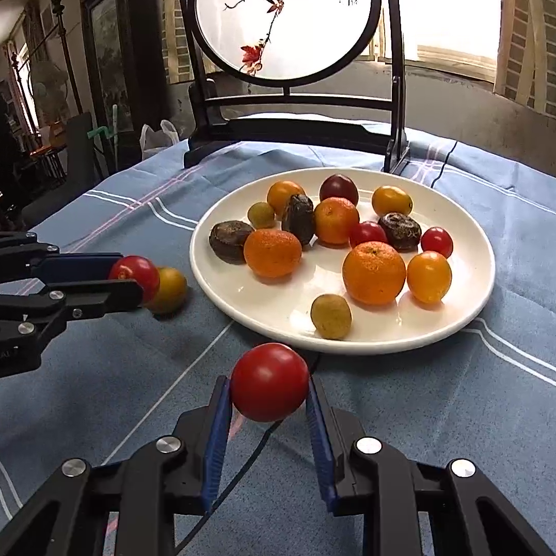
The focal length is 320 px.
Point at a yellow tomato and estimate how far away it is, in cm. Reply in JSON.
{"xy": [171, 289], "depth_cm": 23.7}
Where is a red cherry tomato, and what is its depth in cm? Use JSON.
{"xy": [133, 271], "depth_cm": 16.4}
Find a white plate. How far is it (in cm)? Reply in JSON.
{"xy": [464, 310], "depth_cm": 17.9}
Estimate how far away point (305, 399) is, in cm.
11.7
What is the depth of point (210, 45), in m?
0.381
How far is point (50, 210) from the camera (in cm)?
158.3
